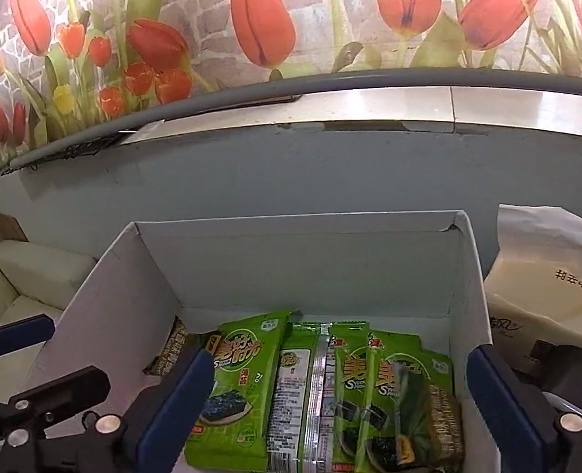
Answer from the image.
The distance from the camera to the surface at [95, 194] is 61.0 centimeters.
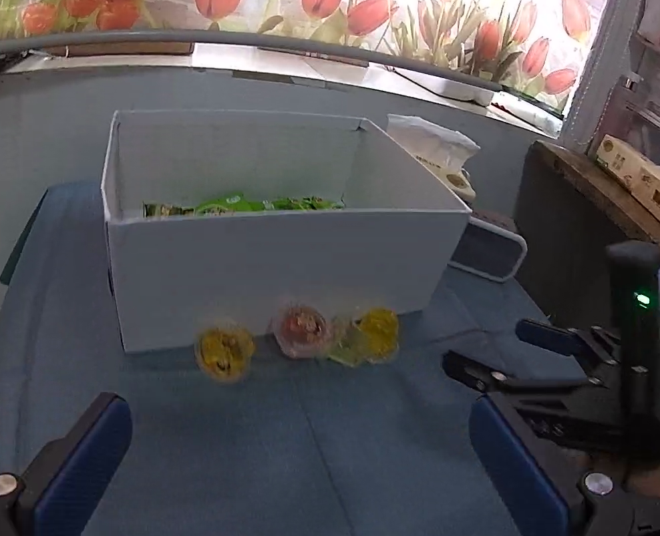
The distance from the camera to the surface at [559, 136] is 77.9 centimeters.
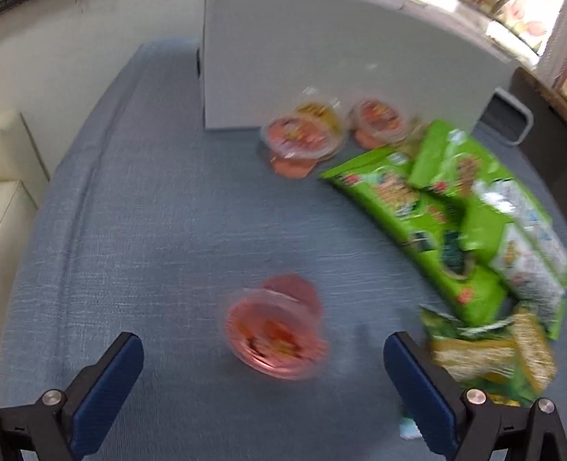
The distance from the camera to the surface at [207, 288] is 14.1 centimeters.
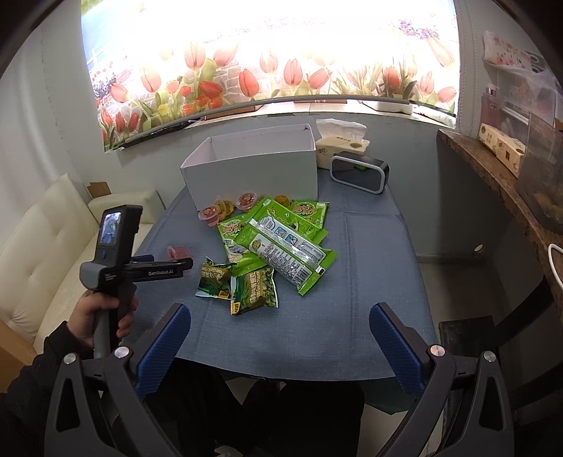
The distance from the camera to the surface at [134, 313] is 31.1 centimeters.
